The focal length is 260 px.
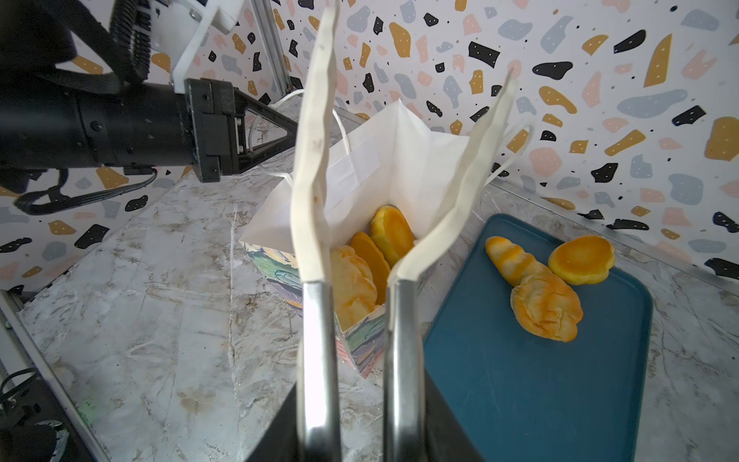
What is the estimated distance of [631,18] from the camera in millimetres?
323

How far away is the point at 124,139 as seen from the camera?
6.81 inches

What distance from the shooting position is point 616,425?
0.34 metres

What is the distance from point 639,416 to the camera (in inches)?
13.24

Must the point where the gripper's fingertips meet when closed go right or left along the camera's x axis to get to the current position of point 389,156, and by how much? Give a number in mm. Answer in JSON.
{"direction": "right", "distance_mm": 31}

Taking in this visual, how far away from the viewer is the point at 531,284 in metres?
0.38

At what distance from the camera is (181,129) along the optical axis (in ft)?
0.61

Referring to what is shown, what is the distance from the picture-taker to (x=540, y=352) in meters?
0.38

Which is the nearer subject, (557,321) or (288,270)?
(288,270)

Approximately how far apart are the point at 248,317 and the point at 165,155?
0.31 m

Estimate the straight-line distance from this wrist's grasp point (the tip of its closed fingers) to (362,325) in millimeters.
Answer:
75

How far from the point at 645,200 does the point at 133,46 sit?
0.70m

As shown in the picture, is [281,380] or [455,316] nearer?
[281,380]

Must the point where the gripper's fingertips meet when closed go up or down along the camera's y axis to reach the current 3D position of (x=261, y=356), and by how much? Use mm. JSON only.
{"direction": "down", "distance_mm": 134}

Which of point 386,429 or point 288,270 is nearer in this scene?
point 386,429

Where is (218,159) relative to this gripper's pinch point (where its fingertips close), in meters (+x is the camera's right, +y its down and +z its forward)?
(-0.110, -0.100, 0.104)

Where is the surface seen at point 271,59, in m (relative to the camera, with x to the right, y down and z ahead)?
(-0.253, -0.435, 0.706)

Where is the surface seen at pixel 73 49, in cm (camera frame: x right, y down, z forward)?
(-17.0, -9.9, 15.1)

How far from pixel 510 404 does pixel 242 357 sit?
39.3cm

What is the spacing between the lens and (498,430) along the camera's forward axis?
339mm

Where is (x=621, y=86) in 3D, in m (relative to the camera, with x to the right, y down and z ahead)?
(0.369, -0.191, 0.370)

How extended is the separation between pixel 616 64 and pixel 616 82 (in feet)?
0.08

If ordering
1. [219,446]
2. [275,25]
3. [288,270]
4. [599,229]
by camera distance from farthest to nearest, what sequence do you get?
1. [275,25]
2. [599,229]
3. [219,446]
4. [288,270]

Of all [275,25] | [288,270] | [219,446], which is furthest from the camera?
[275,25]

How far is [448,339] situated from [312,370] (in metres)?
0.38

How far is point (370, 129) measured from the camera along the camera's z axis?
260 millimetres

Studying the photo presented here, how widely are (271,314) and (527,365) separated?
0.40 meters
